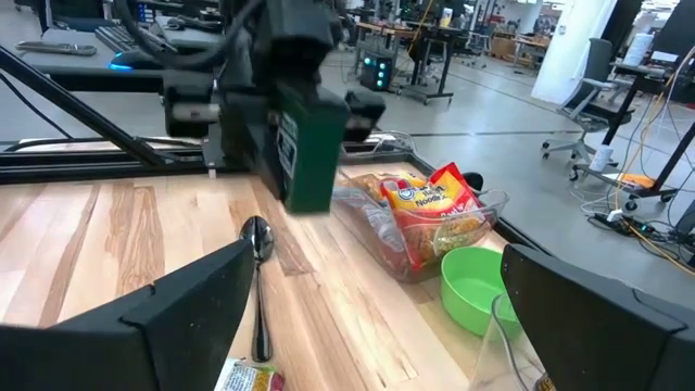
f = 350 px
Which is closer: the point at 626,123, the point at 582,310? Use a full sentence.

From the camera's viewpoint, the closer of the point at 626,123 and the point at 582,310 is the point at 582,310.

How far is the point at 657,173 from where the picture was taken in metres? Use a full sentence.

The camera sees the point at 657,173 at a depth of 3.052 meters.

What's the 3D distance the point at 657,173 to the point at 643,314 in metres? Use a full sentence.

Measured point to point, the point at 657,173 and the point at 643,314 are 3.998 meters apart.

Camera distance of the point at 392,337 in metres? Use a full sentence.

The range from the camera to the point at 392,337 is 0.369 meters.

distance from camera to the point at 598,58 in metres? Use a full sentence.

In camera coordinates, the point at 598,58 has a depth of 3.116 meters.

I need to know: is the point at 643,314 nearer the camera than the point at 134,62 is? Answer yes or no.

Yes.

